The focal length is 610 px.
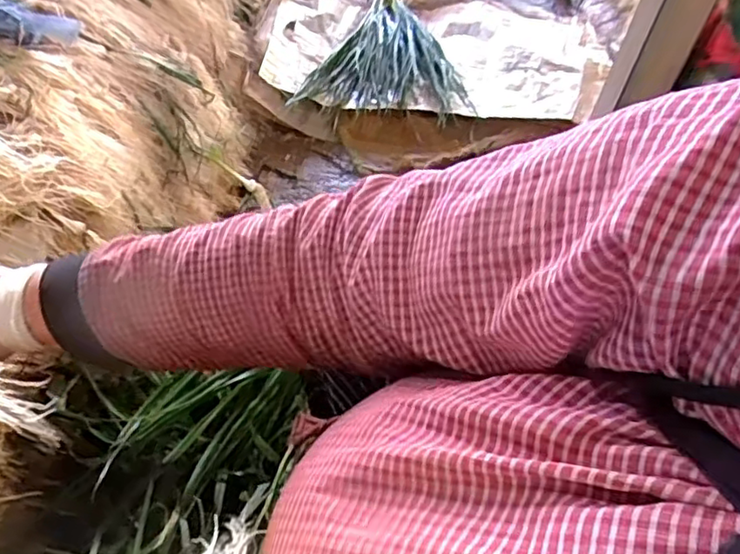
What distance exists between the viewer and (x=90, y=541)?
0.638 meters

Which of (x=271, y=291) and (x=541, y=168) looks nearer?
(x=541, y=168)

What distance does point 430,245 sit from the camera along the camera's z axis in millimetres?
302

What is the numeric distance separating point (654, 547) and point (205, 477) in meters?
0.568

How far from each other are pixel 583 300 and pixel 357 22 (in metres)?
1.485

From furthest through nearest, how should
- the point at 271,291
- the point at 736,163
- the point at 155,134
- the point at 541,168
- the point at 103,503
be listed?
1. the point at 155,134
2. the point at 103,503
3. the point at 271,291
4. the point at 541,168
5. the point at 736,163

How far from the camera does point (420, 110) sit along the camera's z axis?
133.9cm

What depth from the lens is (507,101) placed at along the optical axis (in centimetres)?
136.6

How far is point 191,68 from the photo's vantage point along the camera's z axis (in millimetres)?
955

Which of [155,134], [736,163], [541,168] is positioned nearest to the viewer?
[736,163]

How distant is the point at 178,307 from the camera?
15.24 inches

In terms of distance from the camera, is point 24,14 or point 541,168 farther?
point 24,14

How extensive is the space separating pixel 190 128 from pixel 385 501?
807 millimetres

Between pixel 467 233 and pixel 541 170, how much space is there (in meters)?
0.043

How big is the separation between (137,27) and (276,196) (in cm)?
43.8

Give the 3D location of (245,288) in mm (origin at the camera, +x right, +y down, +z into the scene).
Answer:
(-78, 7, 381)

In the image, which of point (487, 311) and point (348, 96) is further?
point (348, 96)

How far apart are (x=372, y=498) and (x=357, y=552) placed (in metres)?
0.025

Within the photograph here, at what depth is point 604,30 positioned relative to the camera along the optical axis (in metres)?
1.573

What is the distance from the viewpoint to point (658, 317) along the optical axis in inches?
7.69

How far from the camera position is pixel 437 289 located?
0.295m

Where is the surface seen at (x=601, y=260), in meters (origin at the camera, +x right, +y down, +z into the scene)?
(0.076, -0.006, 0.209)

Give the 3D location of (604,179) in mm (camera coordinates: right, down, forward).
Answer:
(87, -37, 236)
